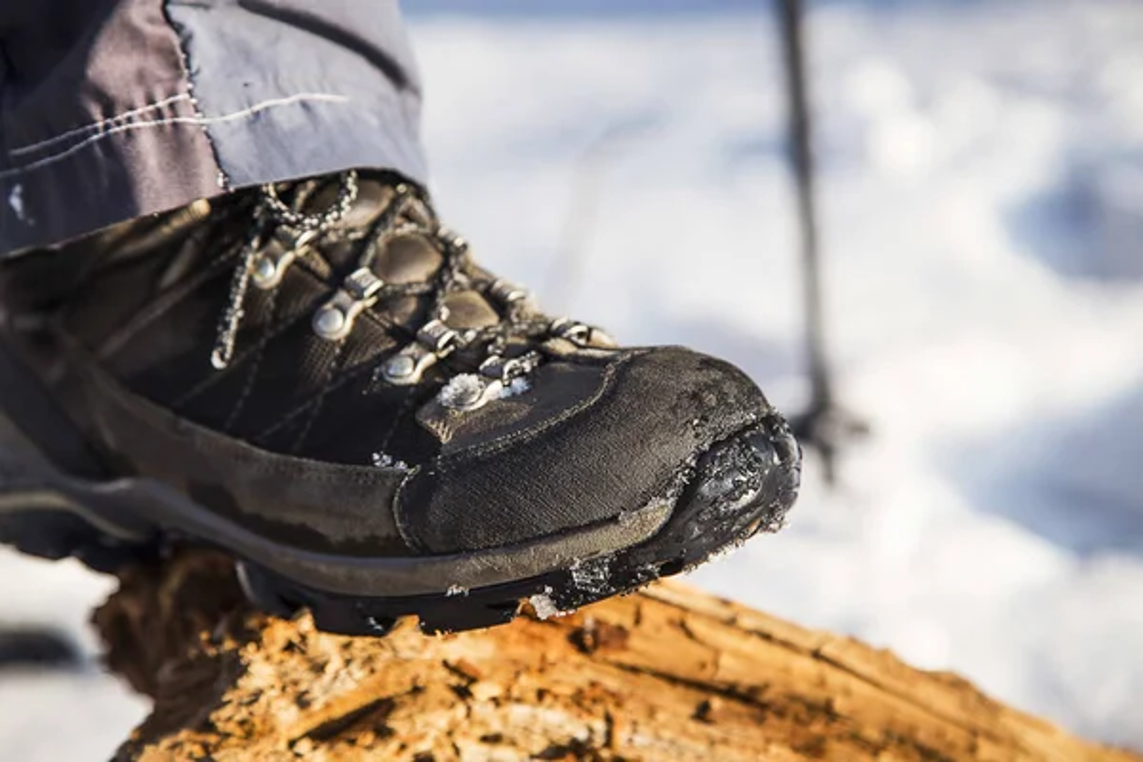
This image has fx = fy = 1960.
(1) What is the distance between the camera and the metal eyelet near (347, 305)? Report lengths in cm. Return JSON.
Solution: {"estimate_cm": 65.6}
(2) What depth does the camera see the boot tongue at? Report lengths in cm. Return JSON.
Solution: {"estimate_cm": 67.5}
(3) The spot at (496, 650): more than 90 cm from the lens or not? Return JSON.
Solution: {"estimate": false}
